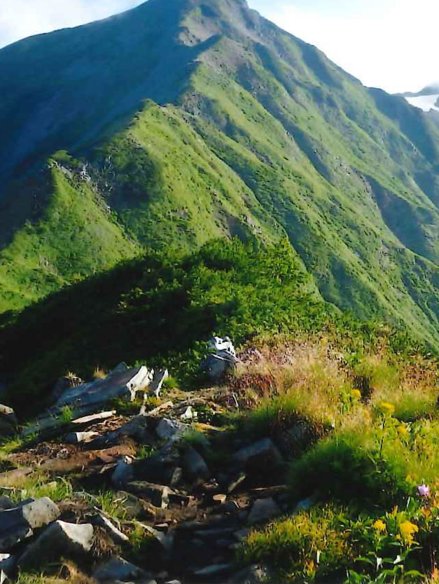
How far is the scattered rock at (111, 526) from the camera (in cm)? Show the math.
Edges: (94, 511), (128, 543)
True size ~ 43.1 cm
Size in pixels = sqrt((128 - 94)**2 + (543 - 511)**2) = 47 px
Focal length ~ 600 px
Distance from the camera = focal length * true size / size in pixels = 600 * 43.1 / 47 = 550.2 cm
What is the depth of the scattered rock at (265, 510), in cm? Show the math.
Edges: (248, 512), (280, 512)
True size ~ 32.1 cm
Size in pixels = 280 - 248 = 32 px
Distance from the camera = focal length * true size / size in pixels = 600 * 32.1 / 32 = 601.9 cm
